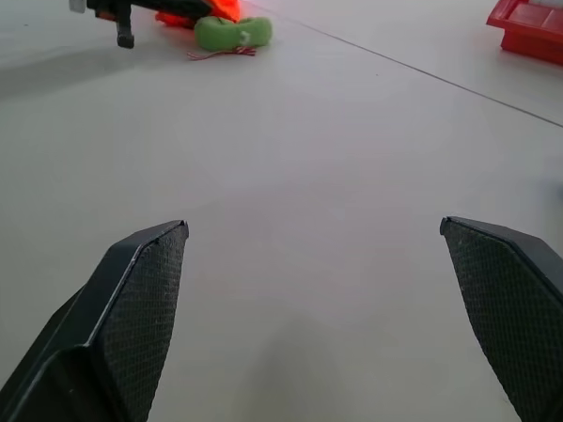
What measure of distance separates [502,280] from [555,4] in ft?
1.26

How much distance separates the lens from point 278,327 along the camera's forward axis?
5.16 inches

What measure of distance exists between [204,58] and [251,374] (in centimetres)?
29.9

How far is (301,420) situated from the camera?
0.11 m

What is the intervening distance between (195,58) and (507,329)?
1.097 feet

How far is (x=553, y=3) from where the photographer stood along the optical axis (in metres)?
0.33

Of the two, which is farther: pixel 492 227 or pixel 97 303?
pixel 492 227

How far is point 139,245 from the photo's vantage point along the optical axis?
0.242 feet

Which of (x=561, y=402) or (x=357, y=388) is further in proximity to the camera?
(x=357, y=388)

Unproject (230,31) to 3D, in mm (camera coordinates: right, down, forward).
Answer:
(-47, -165, 337)

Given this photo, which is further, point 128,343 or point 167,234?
point 167,234

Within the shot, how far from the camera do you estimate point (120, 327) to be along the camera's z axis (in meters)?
0.06

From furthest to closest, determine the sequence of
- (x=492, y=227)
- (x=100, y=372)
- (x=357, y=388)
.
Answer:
(x=357, y=388) → (x=492, y=227) → (x=100, y=372)

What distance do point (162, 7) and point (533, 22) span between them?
1.103 ft

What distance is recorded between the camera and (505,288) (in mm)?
73

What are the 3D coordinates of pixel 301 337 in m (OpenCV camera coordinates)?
(0.007, 0.045, 0.130)

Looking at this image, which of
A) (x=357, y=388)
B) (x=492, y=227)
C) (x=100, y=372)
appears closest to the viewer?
(x=100, y=372)

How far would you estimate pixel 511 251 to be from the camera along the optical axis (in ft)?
0.23

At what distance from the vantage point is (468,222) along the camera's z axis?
92 mm

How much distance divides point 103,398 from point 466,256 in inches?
3.20

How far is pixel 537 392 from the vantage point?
0.06 metres

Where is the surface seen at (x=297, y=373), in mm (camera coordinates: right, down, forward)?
(5, 53, 119)
